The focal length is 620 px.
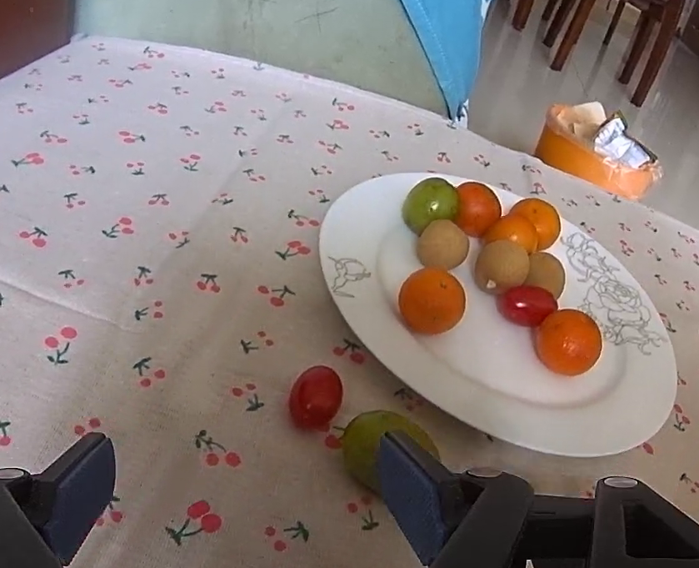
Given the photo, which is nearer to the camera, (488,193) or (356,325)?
(356,325)

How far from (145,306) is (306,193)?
13.7cm

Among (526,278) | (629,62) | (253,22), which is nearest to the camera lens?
(526,278)

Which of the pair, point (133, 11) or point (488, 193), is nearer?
point (488, 193)

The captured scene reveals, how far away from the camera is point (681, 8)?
195.7 centimetres

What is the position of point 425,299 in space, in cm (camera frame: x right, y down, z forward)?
(3.4, 0.7, 27.5)

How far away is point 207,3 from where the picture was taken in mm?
444

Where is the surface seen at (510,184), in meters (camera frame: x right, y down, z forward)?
(0.119, -0.072, 0.443)

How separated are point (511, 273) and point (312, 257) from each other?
0.335ft

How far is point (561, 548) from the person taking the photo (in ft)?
0.295

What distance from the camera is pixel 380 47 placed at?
17.62 inches

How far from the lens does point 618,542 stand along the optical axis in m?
0.076

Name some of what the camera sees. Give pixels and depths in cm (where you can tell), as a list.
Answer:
- red cherry tomato (316, 398): 22.6 cm
- green fruit (364, 435)
- white plate (539, 410): 25.5 cm

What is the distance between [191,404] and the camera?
221 millimetres

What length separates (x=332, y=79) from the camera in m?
0.470

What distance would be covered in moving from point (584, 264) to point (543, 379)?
115mm

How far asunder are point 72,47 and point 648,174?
776mm

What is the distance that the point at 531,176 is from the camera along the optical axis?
46.1 cm
